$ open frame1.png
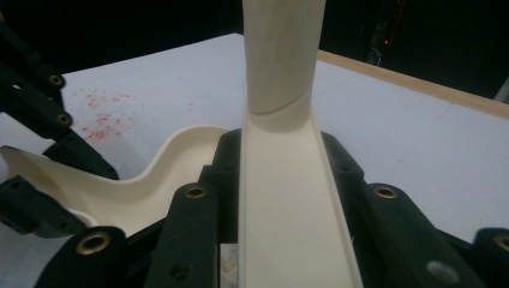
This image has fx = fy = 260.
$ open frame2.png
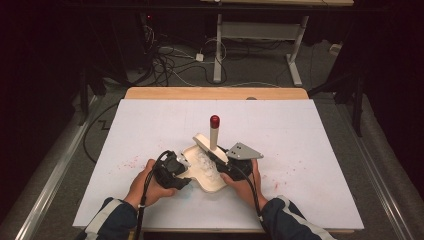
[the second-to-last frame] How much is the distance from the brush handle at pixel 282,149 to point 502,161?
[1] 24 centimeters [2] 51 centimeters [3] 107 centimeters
[1] 24 centimeters
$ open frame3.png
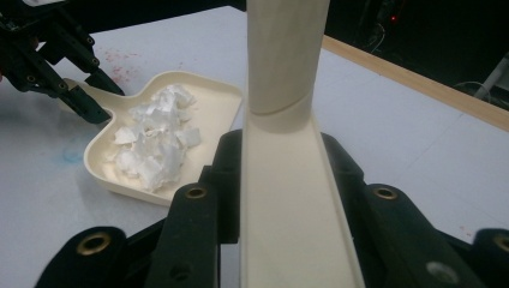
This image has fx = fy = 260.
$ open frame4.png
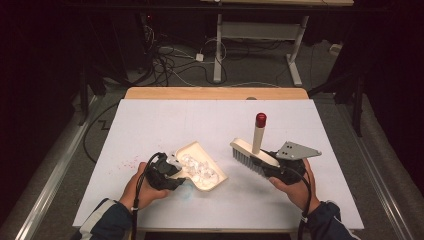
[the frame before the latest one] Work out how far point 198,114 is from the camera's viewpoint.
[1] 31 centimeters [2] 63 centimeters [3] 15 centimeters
[1] 31 centimeters
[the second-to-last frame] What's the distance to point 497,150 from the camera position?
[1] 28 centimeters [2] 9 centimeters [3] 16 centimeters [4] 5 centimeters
[1] 28 centimeters
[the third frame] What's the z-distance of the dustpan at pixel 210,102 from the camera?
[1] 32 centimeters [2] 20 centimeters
[1] 32 centimeters
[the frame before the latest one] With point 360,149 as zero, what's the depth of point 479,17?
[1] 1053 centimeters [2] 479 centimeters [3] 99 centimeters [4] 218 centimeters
[3] 99 centimeters
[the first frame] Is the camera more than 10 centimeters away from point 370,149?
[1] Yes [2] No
[1] Yes
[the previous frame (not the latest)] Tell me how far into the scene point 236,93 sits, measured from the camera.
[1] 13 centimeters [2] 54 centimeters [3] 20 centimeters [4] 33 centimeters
[4] 33 centimeters
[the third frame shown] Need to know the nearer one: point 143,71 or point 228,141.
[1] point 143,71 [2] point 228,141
[2] point 228,141
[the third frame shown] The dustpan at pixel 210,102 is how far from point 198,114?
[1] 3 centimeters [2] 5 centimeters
[1] 3 centimeters
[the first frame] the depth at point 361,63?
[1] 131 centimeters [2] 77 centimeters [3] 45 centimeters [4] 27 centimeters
[3] 45 centimeters
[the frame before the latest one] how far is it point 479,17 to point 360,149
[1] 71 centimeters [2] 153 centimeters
[2] 153 centimeters
